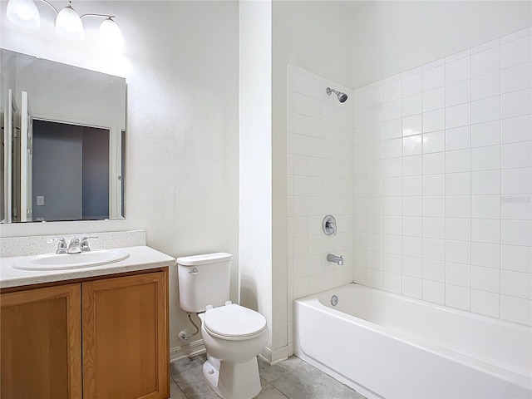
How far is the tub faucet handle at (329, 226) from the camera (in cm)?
244.7
